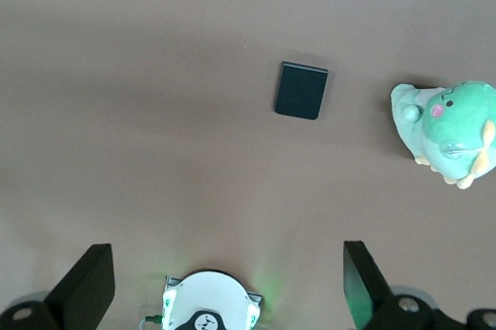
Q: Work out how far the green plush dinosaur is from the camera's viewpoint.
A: 0.462 m from the camera.
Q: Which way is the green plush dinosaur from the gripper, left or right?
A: I'd say right.
